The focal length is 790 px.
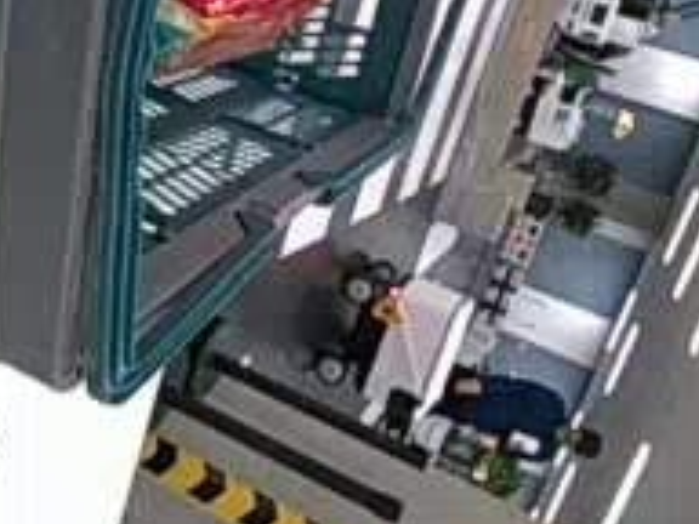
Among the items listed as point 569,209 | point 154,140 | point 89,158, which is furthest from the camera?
point 569,209

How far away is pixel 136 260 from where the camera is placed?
0.662 feet

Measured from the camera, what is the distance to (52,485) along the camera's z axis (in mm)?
572

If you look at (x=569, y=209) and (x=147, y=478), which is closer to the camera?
(x=147, y=478)

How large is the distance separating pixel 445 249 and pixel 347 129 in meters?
7.830

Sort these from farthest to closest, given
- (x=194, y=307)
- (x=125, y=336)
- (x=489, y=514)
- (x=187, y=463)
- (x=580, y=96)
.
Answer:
(x=580, y=96), (x=489, y=514), (x=187, y=463), (x=194, y=307), (x=125, y=336)

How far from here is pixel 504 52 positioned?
663.4cm

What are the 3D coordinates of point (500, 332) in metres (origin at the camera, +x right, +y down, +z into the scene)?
(2.792, 1.304, 15.265)

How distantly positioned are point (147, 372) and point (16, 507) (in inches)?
14.70

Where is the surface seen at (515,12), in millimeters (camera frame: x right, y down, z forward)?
(1345, -2047, 6424)

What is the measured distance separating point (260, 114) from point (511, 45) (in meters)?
6.686

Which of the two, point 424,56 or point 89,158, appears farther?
point 424,56

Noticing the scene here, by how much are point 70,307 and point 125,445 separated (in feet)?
1.638

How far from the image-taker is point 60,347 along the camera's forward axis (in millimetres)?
205

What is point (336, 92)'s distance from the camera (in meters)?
0.463

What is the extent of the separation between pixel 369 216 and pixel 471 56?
1.703 m

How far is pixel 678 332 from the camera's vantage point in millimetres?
9567

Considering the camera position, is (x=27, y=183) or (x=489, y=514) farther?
(x=489, y=514)

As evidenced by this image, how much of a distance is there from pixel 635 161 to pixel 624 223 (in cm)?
109.6

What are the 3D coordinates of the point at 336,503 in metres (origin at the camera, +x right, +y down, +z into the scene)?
(-0.050, 0.803, 2.714)

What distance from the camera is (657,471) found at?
313.35 inches

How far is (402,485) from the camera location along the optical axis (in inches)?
116.62

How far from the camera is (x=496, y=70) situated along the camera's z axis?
21.875 ft
